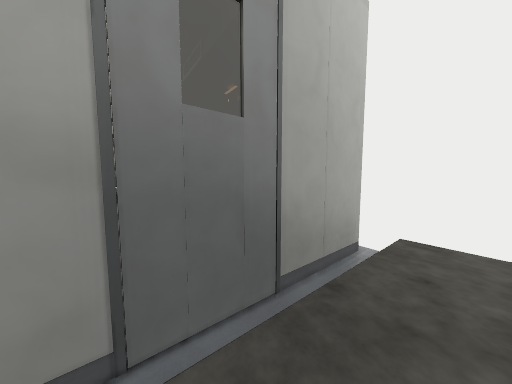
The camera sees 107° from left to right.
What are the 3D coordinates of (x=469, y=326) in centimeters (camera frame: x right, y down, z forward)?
(117.8, 74.2, 104.3)

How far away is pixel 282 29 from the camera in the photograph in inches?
47.52

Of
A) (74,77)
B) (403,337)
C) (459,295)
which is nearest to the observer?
(74,77)

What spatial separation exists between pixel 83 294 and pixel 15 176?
45.8 cm

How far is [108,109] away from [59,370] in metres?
0.961

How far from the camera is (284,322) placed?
1.073 metres

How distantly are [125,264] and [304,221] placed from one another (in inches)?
45.74

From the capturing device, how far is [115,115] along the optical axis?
725mm

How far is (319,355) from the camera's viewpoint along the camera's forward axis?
0.875 m

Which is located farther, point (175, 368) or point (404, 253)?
point (404, 253)

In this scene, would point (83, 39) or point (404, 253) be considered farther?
point (404, 253)

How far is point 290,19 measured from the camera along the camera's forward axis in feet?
4.126

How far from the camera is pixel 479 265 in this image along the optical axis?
1758 millimetres

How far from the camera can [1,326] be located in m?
0.590

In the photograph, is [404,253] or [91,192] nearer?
[91,192]

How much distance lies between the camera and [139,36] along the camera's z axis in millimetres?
755

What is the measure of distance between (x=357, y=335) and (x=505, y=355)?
24.99 inches

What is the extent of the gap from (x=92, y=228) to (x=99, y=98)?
480mm

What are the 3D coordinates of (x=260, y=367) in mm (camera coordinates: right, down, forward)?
(20, 762, 820)

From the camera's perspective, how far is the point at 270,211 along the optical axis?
4.102 feet

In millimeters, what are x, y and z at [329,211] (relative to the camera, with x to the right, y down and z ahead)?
(660, 175, 1698)

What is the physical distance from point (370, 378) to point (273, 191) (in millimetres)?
972

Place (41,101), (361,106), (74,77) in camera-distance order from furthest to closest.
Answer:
(361,106)
(74,77)
(41,101)
